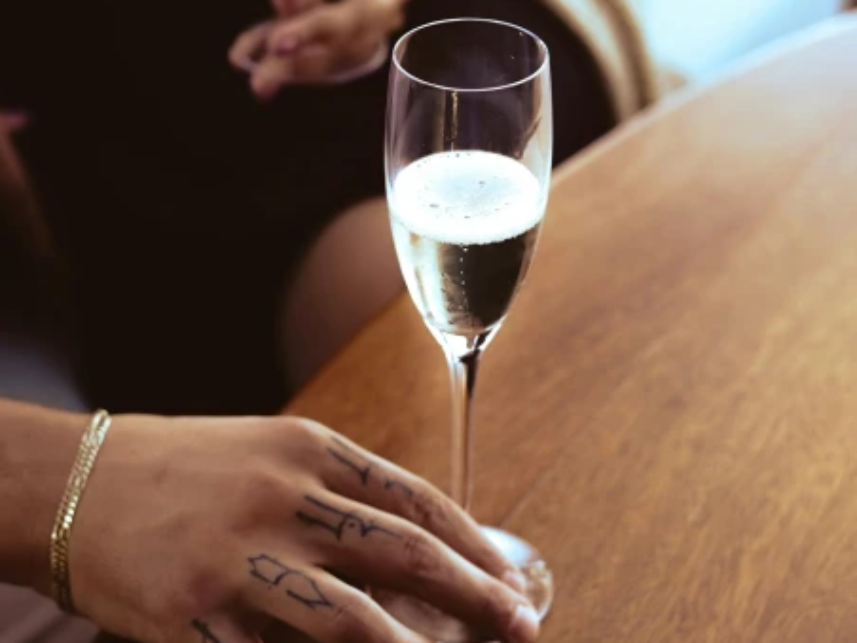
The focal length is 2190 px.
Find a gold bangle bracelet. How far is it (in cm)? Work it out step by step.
Pixel: (71, 507)
Endpoints: (55, 600), (97, 410)
Size in the image = sqrt((97 - 55)^2 + (600 - 410)^2) = 195 px
True size ≈ 6.9 cm
Depth = focal length * true size / size in the image = 2190 * 6.9 / 195 = 77.5 cm
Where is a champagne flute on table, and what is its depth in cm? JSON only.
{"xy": [465, 228], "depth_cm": 72.8}
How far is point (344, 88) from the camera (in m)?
1.17
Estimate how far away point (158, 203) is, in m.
1.20
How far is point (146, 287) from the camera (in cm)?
122.7
